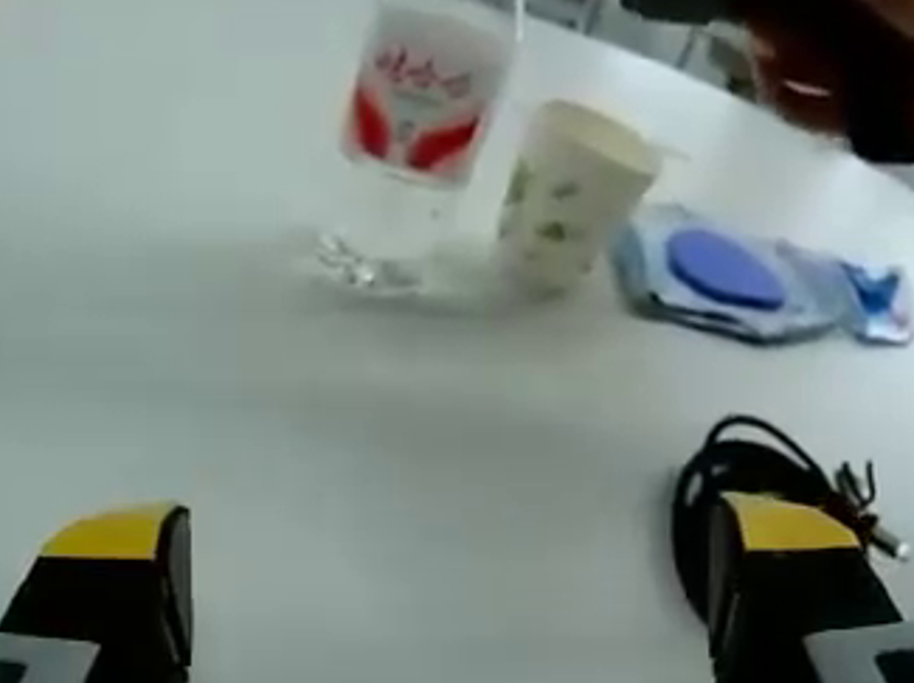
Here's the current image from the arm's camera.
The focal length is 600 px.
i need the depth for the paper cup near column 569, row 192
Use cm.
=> 26.3 centimetres
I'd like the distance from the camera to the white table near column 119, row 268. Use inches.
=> 8.6 inches
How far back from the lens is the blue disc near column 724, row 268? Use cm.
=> 37.1 centimetres
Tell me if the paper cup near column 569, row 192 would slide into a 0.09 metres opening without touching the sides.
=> Yes
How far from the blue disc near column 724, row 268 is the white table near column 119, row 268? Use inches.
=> 14.1 inches
